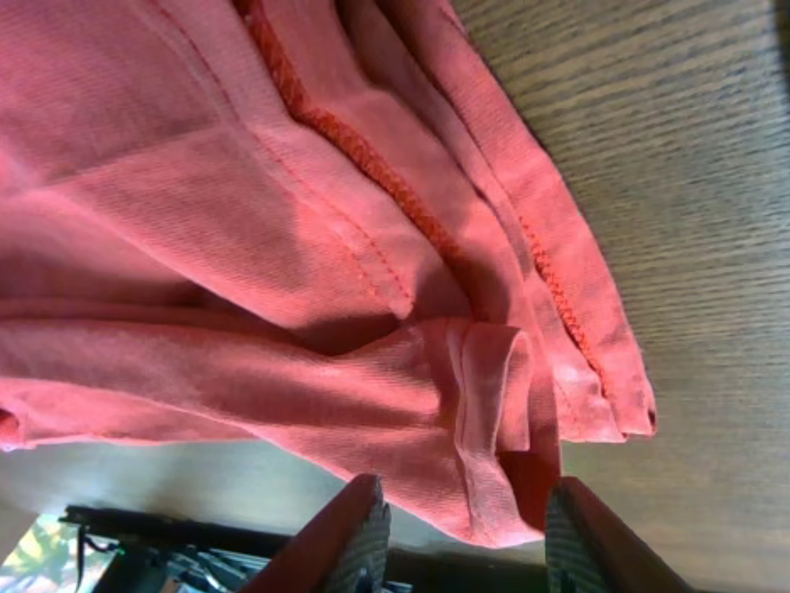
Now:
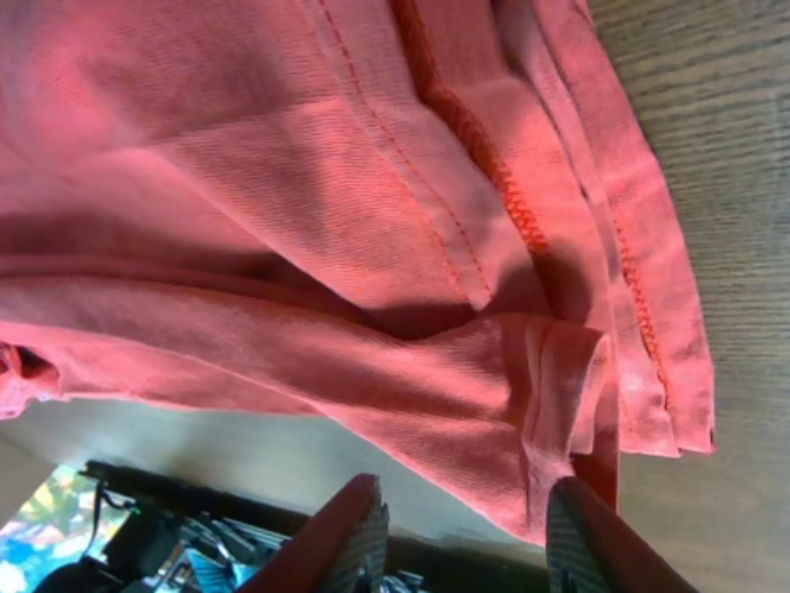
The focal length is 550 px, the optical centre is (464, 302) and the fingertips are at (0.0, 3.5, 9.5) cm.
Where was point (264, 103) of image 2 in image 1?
[151, 135]
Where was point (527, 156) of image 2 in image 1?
[416, 164]
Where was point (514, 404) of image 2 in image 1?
[444, 408]
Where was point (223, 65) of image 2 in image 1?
[104, 100]
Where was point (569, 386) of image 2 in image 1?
[489, 385]
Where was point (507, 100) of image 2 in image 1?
[381, 112]
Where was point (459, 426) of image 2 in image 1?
[396, 436]
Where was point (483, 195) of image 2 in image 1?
[383, 206]
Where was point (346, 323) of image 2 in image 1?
[273, 344]
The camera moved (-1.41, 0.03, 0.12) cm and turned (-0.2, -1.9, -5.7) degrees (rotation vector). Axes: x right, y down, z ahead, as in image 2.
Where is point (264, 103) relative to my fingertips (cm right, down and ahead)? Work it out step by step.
Same point in image 1: (151, 135)
Lens distortion: small
Without the rotation = (151, 135) rotated by (0.2, 1.9, 5.7) degrees = (192, 107)
Parallax in x = 192 - 264 = -72 px
Pixels from centre = 192 - 464 = -272 px
Depth = (focal length * move right - pixels from centre * move ahead) / parallax = (550 * (-1.41) - (-272) * 0.12) / (-72) = (-775.5 - (-32.64)) / (-72) = -742.86 / (-72) = 10.3 cm
Right of the camera = (x - centre x) * depth / focal length = (264 - 464) * 10.3 / 550 = -3.7 cm
Down from the camera = (y - centre y) * depth / focal length = (103 - 302) * 10.3 / 550 = -3.7 cm
Offset = (right, down, depth) - fingertips = (-3.7, -3.7, 10.3) - (0.0, 3.5, 9.5) = (-3.7, -7.2, 0.8) cm
Between the fingers? no
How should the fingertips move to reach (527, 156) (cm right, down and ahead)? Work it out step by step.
Same point in image 1: (416, 164)
Lens distortion: small
Without the rotation = (416, 164) rotated by (0.2, 1.9, 5.7) degrees = (448, 159)
Parallax in x = 448 - 527 = -79 px
Pixels from centre = 448 - 464 = -16 px
Depth = (focal length * move right - pixels from centre * move ahead) / parallax = (550 * (-1.41) - (-16) * 0.12) / (-79) = (-775.5 - (-1.92)) / (-79) = -773.58 / (-79) = 9.8 cm
Right of the camera = (x - centre x) * depth / focal length = (527 - 464) * 9.8 / 550 = 1.1 cm
Down from the camera = (y - centre y) * depth / focal length = (156 - 302) * 9.8 / 550 = -2.6 cm
Offset = (right, down, depth) - fingertips = (1.1, -2.6, 9.8) - (0.0, 3.5, 9.5) = (1.1, -6.1, 0.3) cm
Between the fingers? no
